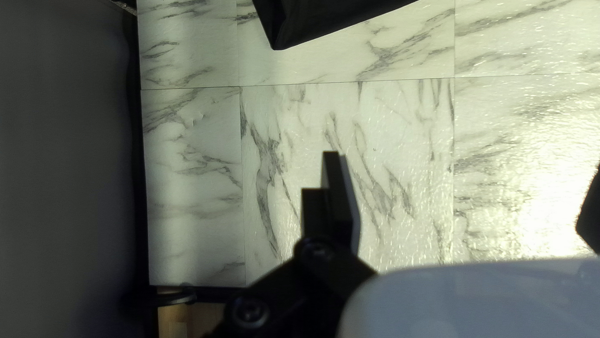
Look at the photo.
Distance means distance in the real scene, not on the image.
### Give an estimate of the distance between the point at (137, 331) and the point at (269, 267). A rough figure will do. Write numbers in words.
ten inches

### Say the depth of the point at (183, 143). A rough figure will do. Write numbers in words.
twenty-six inches

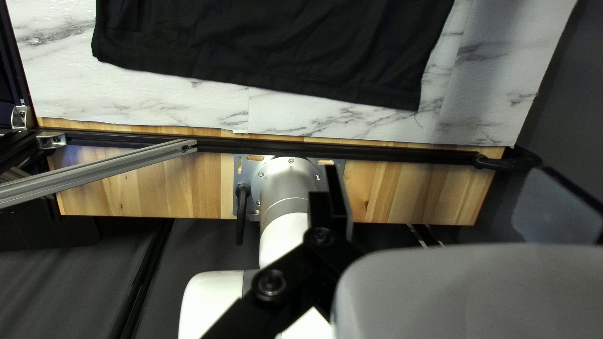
### Give an estimate of the distance between the point at (116, 111) and the point at (512, 106). A rough figure will do. Write numbers in words.
twenty-five inches

### Say the depth of the point at (512, 106). A rough figure will do. Write numbers in words.
twenty-one inches

